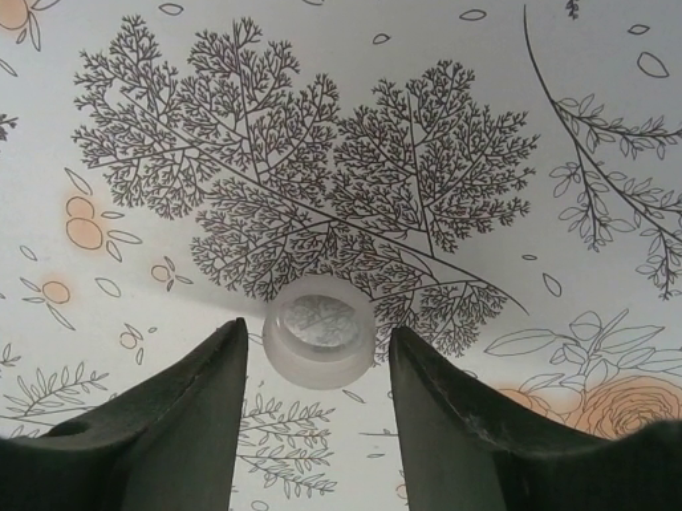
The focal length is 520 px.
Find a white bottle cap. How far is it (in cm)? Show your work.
Position in the image: (319, 331)
Endpoints: (319, 275), (319, 388)
Apparent size = 388 − 275 = 113 px
Actual size ≈ 3.2 cm
Depth = focal length × actual size ÷ apparent size = 520 × 3.2 ÷ 113 = 14.7 cm
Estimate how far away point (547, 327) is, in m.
0.153
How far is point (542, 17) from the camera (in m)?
0.118
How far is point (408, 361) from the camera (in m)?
0.116
